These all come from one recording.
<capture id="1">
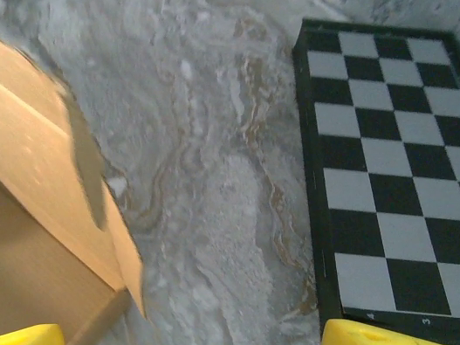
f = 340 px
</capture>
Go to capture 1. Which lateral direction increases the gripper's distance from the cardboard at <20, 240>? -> right
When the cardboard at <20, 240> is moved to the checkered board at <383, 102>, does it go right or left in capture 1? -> right
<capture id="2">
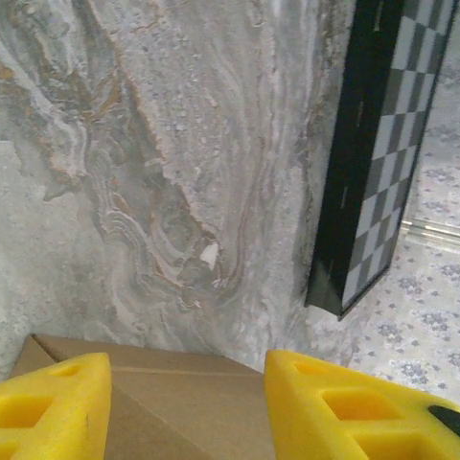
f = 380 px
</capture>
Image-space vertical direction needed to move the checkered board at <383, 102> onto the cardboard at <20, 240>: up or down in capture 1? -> down
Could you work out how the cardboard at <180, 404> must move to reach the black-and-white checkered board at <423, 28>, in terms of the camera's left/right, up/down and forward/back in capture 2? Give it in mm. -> right 228 mm; up 261 mm; forward 198 mm
